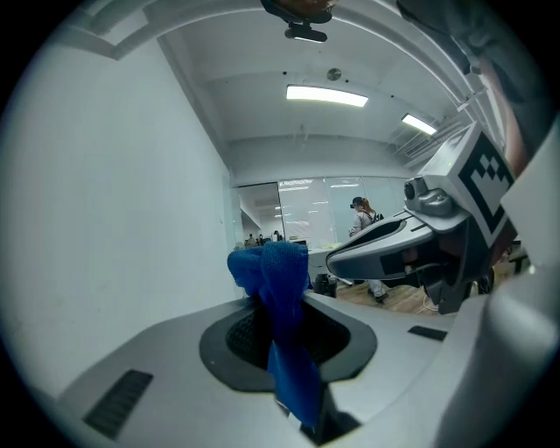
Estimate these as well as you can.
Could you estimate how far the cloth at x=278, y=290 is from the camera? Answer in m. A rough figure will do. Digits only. 0.08
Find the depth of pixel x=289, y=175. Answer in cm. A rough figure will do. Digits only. 292
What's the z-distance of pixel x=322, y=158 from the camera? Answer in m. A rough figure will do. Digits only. 2.98
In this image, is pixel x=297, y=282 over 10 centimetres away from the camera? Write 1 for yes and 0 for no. 0
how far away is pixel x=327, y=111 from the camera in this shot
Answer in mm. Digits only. 2171
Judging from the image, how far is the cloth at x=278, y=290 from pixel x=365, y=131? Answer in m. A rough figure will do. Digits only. 4.18
